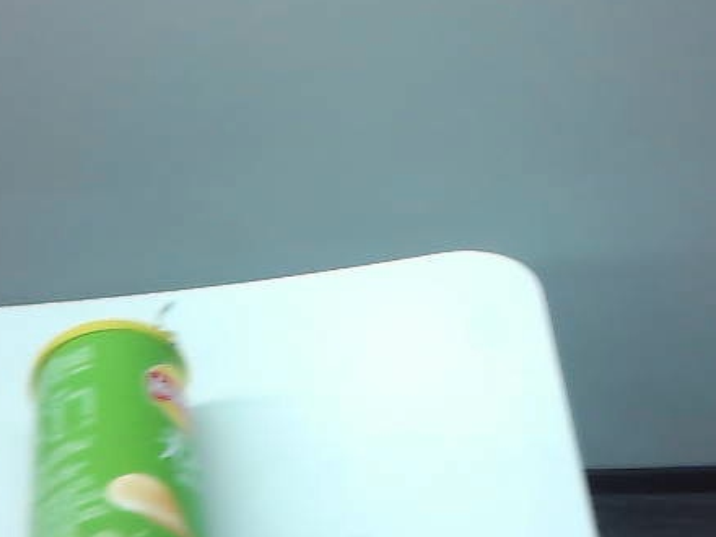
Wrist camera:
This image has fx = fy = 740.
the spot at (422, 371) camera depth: 39.8 centimetres
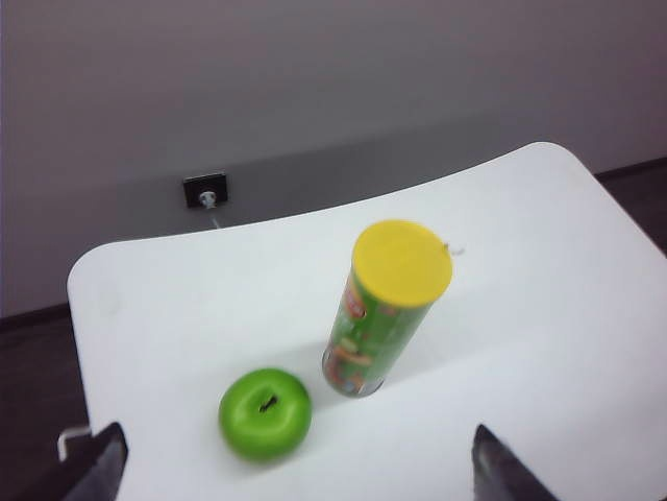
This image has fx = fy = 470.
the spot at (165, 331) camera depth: 48.1 centimetres
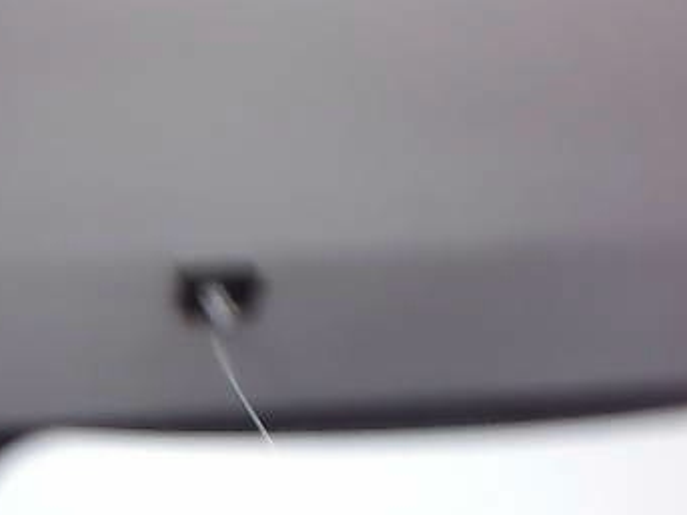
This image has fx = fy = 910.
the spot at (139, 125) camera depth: 73.9 centimetres
